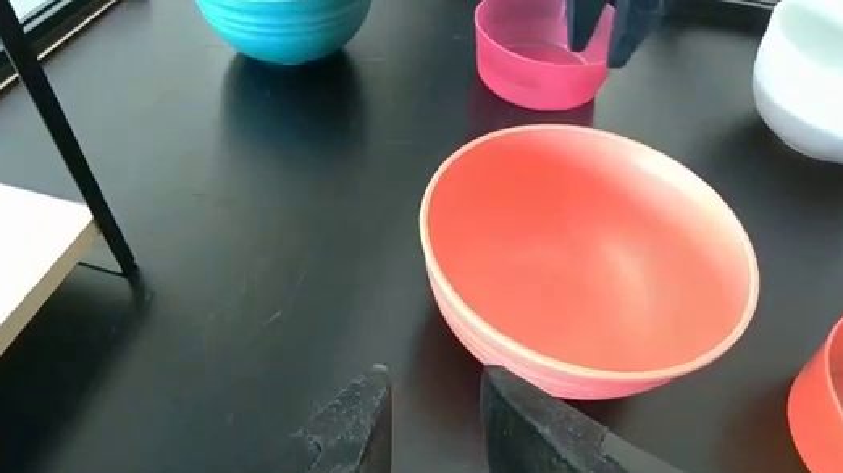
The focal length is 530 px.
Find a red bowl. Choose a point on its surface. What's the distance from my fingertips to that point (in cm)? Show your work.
Where the fingertips would meet: pixel (438, 387), depth: about 11.0 cm
Red bowl: pixel (588, 267), depth: about 30.6 cm
Ahead = object depth - fingertip depth = 30.6 - 11.0 = 19.6 cm
Right of the fingertips: about 10.6 cm
Down from the fingertips: about -3.6 cm
Total distance = sqrt(ahead^2 + right^2 + down^2) = sqrt(19.6^2 + 10.6^2 + (-3.6)^2) = 22.6 cm
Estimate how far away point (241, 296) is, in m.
0.298
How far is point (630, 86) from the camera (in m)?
0.433
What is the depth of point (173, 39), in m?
0.448
